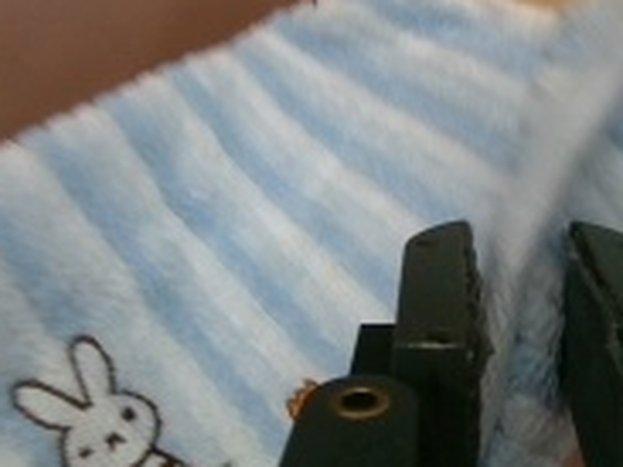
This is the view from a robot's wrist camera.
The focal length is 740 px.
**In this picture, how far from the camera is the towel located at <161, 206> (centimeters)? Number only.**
18.5

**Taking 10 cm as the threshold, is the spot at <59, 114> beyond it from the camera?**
yes

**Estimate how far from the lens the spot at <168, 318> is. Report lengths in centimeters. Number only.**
17.6

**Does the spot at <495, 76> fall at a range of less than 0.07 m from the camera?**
no

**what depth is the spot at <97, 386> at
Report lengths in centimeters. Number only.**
16.9

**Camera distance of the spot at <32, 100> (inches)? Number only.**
8.2

